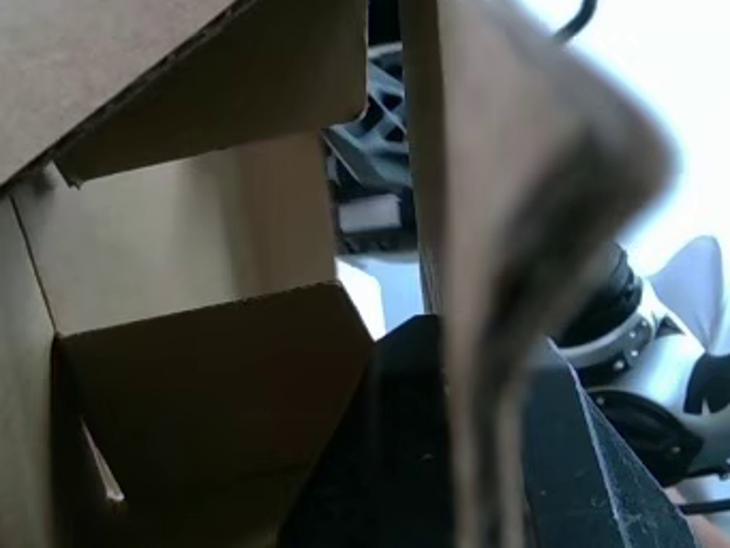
Operator: What is the depth value of point [596, 140], in inches?
Robot: Point [596, 140] is at a depth of 2.4 inches.
Operator: If I'm looking through this camera, how far away is point [343, 504], in inches?
Robot: The distance from the camera to point [343, 504] is 2.7 inches.
Operator: Depth reading at point [656, 347], in inches?
Robot: Point [656, 347] sits 15.7 inches from the camera.
Operator: Depth estimate for point [639, 484], please. Answer in inches.
Robot: The estimated depth of point [639, 484] from the camera is 2.7 inches.
Operator: Tell me the distance from the viewpoint to point [31, 65]. Answer in inches.
Robot: The scene depth at point [31, 65] is 2.1 inches.
